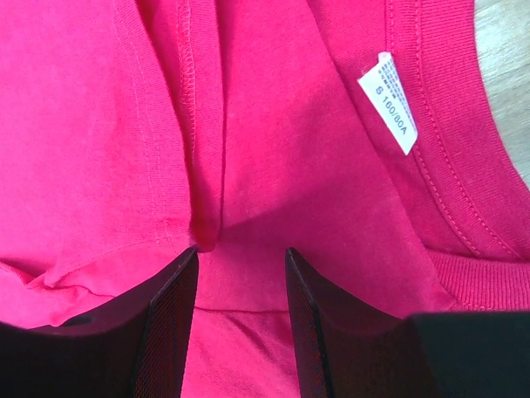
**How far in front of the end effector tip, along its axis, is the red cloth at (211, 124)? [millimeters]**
43 mm

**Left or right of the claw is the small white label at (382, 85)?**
right

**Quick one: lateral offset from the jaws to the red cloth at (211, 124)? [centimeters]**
left 1.2 cm

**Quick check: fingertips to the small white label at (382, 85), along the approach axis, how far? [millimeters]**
7 mm

